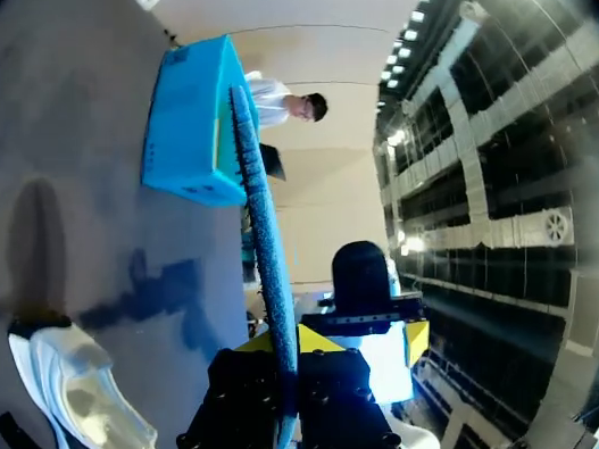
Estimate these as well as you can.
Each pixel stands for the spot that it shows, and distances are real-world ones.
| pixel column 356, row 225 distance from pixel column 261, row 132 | 144.1 centimetres. |
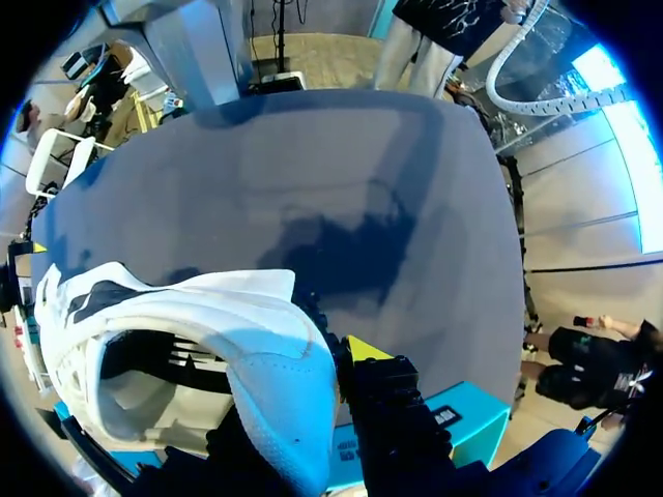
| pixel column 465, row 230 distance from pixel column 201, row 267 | 47.4 centimetres. |
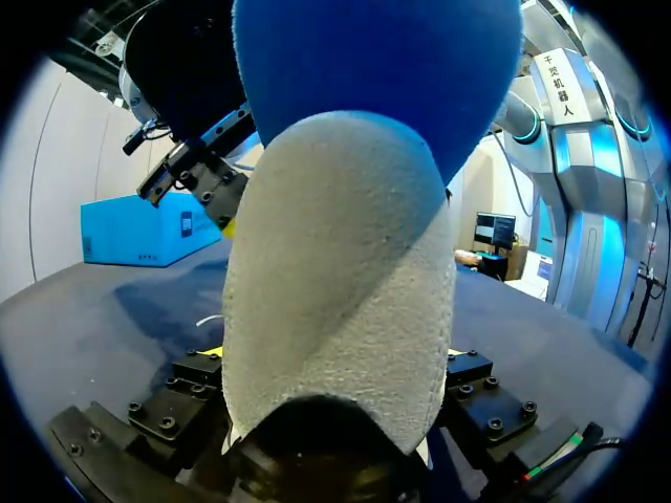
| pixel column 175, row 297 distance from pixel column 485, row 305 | 40.5 centimetres. |
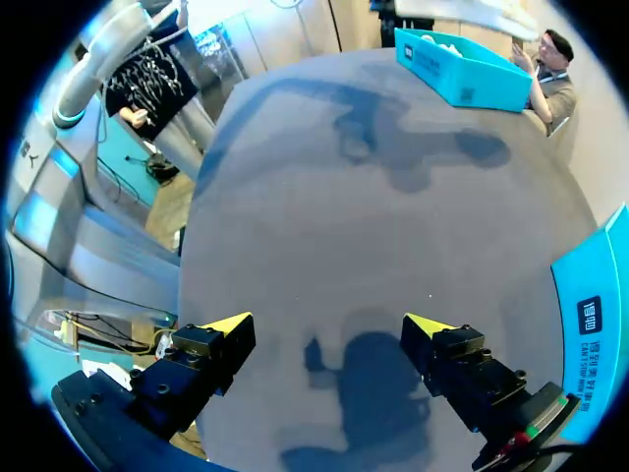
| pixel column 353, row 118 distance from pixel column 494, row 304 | 42.4 centimetres. |
